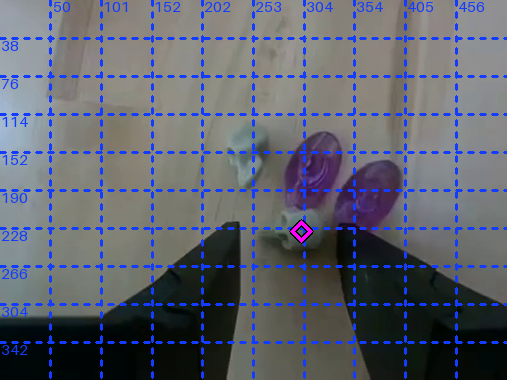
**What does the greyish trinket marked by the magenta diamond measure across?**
Around 1.1cm.

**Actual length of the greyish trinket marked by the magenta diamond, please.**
Around 1.7cm.

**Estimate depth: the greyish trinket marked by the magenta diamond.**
Around 10.7cm.

